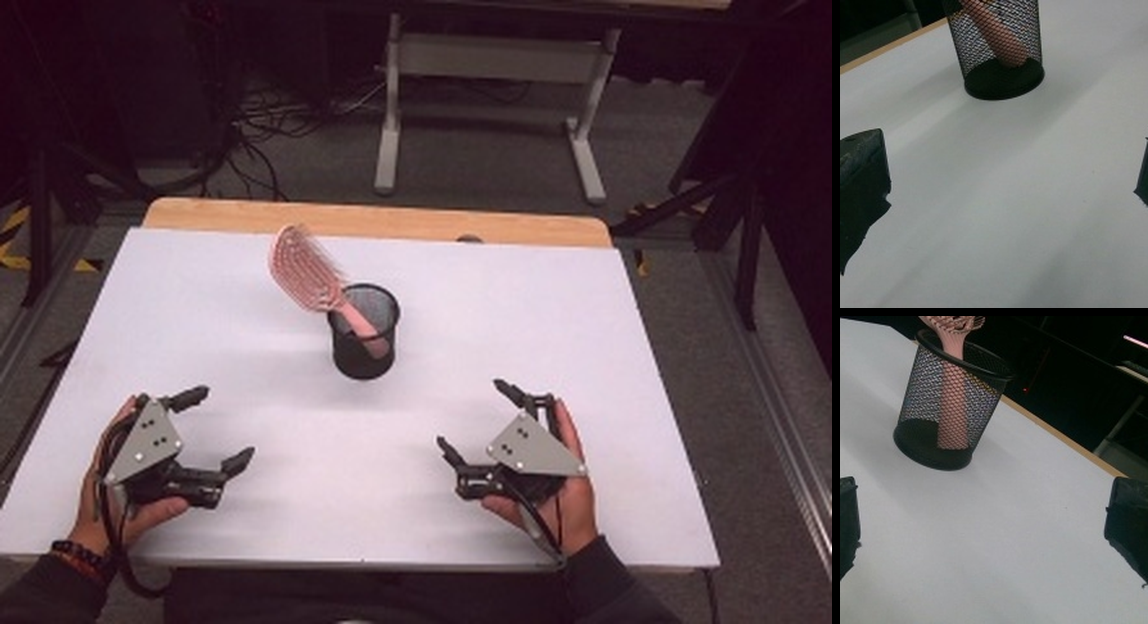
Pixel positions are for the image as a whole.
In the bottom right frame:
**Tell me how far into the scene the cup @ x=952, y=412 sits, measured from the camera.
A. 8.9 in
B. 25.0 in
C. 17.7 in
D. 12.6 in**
A

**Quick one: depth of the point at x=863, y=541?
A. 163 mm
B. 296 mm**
A

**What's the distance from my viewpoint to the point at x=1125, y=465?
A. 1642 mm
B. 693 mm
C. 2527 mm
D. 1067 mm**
A

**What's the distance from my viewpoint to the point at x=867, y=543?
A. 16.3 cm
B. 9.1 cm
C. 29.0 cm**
A

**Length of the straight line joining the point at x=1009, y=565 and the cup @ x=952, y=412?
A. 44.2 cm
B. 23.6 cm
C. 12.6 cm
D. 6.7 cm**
C

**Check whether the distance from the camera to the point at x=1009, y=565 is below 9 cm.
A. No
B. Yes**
A

